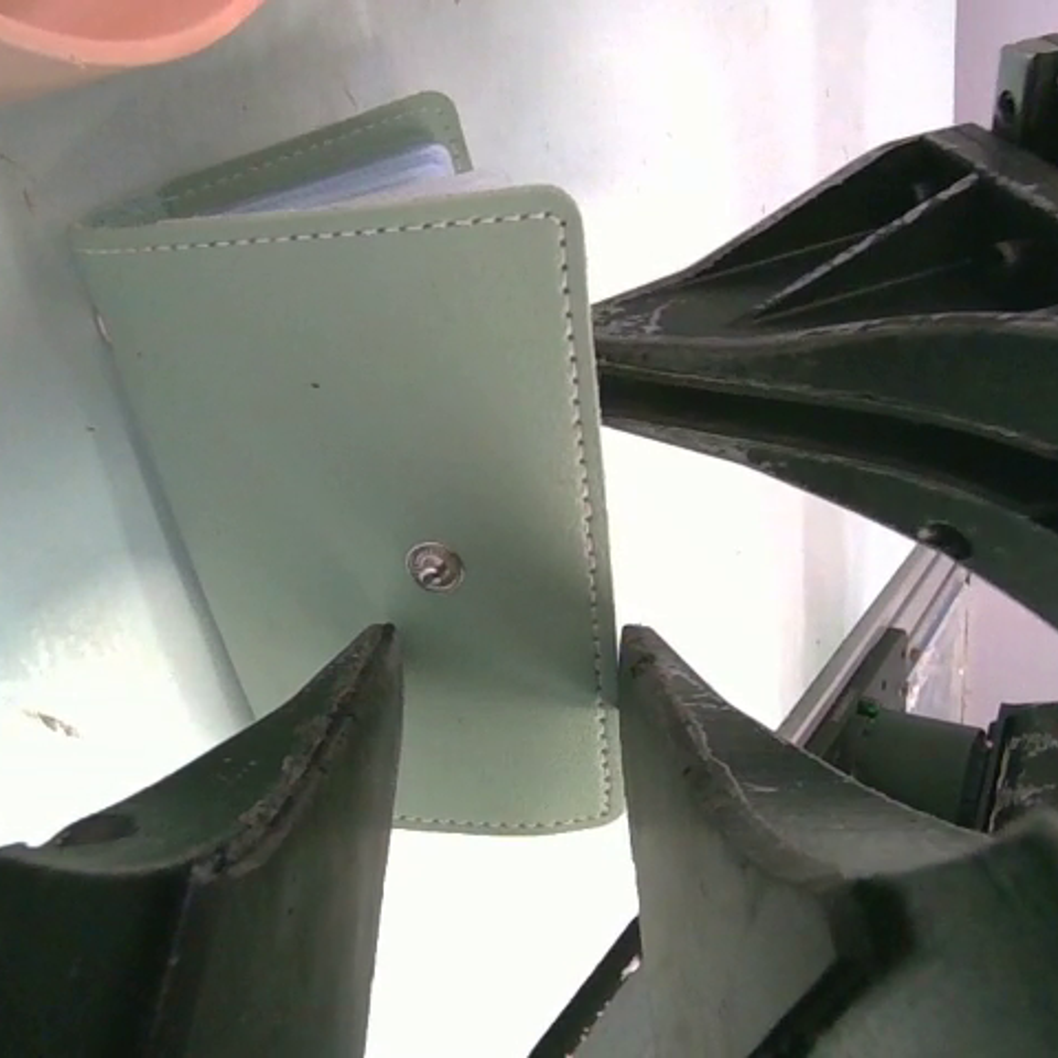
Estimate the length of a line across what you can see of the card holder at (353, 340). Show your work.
Real span ≈ 13.0 cm
Edge pixels: (296, 140), (524, 831)
Span in the image = √((524 - 296)² + (831 - 140)²) = 728 px
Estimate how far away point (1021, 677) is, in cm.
74.4
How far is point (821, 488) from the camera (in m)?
0.172
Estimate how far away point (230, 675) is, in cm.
17.8
